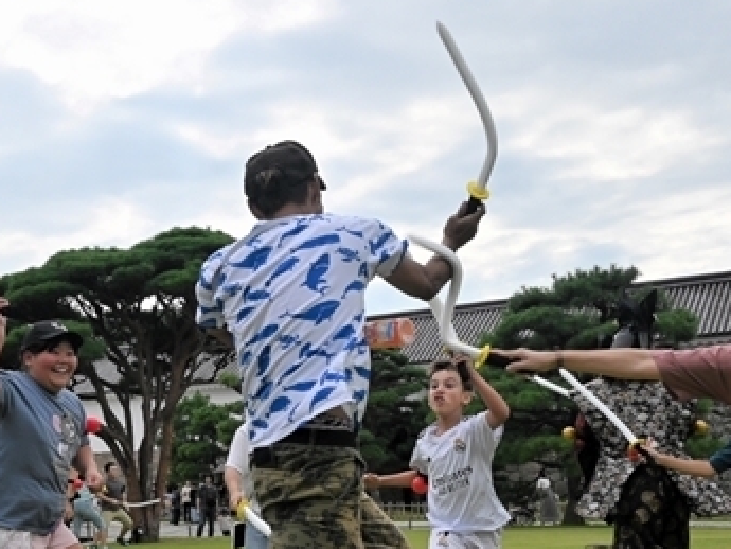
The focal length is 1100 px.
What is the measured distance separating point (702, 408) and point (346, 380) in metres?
8.52

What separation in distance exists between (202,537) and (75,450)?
22827 millimetres

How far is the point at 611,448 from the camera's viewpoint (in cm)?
826

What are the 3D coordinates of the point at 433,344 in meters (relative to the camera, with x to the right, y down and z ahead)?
(2.39, 2.58, 40.99)

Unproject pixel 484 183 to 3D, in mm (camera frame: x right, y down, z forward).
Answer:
(383, -297, 3821)

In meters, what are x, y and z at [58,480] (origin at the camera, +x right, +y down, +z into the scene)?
(-1.46, 0.97, 5.06)

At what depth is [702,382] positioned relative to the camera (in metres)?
4.08

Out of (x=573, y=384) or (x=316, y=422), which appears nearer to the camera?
(x=316, y=422)

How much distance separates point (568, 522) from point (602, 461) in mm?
24097

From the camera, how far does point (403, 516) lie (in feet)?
109

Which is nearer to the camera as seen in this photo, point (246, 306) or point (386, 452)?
point (246, 306)

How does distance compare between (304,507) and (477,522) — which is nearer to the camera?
(304,507)

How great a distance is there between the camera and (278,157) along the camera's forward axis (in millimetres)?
3595

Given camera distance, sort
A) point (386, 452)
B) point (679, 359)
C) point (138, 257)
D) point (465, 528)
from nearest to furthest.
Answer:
point (679, 359)
point (465, 528)
point (138, 257)
point (386, 452)

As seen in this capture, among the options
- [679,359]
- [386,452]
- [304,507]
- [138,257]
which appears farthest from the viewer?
[386,452]

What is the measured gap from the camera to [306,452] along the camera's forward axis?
3.22 meters

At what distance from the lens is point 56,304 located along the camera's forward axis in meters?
25.5

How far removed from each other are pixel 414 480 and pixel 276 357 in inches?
109

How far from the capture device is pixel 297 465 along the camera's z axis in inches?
126

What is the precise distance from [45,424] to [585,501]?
4047 mm

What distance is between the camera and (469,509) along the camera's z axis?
618cm

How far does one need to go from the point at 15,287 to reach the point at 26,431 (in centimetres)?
2125

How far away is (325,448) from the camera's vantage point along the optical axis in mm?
3228
